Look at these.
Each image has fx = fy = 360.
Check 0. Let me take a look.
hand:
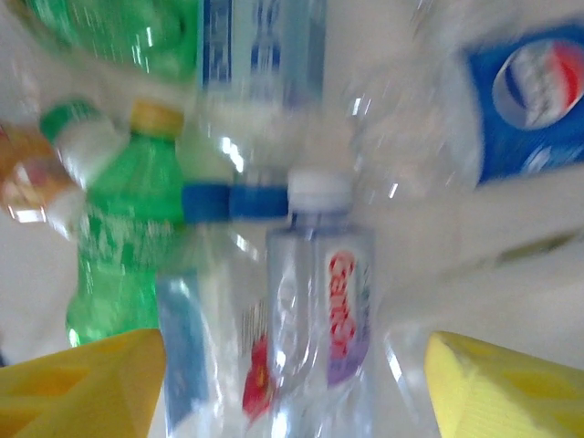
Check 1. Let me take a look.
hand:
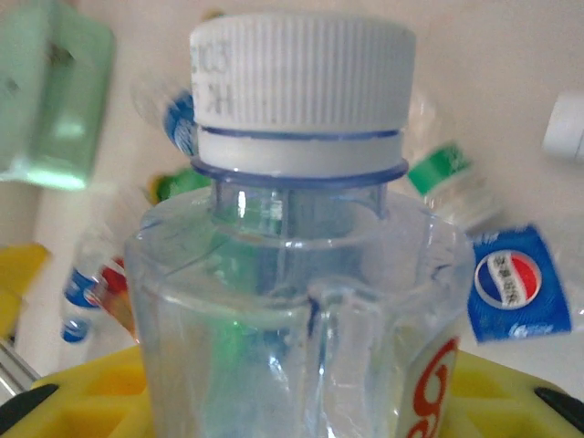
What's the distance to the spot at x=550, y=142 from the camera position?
Approximately 181 mm
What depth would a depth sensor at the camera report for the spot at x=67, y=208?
Approximately 561 mm
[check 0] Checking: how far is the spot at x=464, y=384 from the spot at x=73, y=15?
Approximately 247 mm
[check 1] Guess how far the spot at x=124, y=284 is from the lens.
Approximately 345 mm
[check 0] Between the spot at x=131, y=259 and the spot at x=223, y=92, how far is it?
Approximately 109 mm
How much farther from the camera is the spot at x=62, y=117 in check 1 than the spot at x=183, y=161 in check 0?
255 mm
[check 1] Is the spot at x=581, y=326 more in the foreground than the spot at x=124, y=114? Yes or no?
Yes
